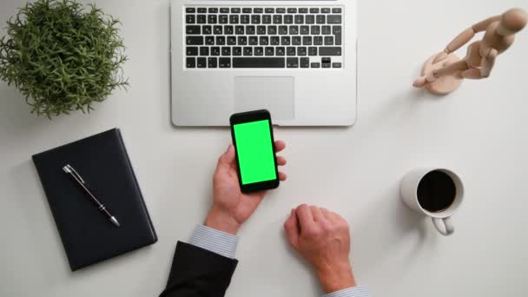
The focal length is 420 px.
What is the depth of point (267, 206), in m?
0.745
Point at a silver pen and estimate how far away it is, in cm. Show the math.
Position in the image: (91, 195)
Edge pixels: (66, 164), (118, 226)
Span in the image = √((118 − 66)² + (226 − 164)²) = 81 px
Physical span ≈ 13.8 cm
Distance from the camera = focal length × physical span / span in the image = 420 × 13.8 / 81 = 71.6 cm
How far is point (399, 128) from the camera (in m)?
0.750
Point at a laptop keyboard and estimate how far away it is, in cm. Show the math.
Position in the image: (262, 37)
Edge pixels: (184, 37), (342, 37)
Span in the image = 342 − 184 = 158 px
Physical span ≈ 27.2 cm
Distance from the camera = focal length × physical span / span in the image = 420 × 27.2 / 158 = 72.3 cm
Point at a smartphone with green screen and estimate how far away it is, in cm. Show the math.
Position in the image: (254, 150)
Edge pixels: (249, 111), (260, 190)
Span in the image = √((260 − 249)² + (190 − 111)²) = 80 px
Physical span ≈ 13.5 cm
Distance from the camera = focal length × physical span / span in the image = 420 × 13.5 / 80 = 70.9 cm
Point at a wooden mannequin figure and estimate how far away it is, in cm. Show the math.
Position in the image: (477, 53)
Edge pixels: (417, 87), (525, 13)
Span in the image = √((525 − 417)² + (87 − 13)²) = 131 px
Physical span ≈ 18.8 cm
Distance from the camera = focal length × physical span / span in the image = 420 × 18.8 / 131 = 60.3 cm
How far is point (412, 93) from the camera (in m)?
0.751
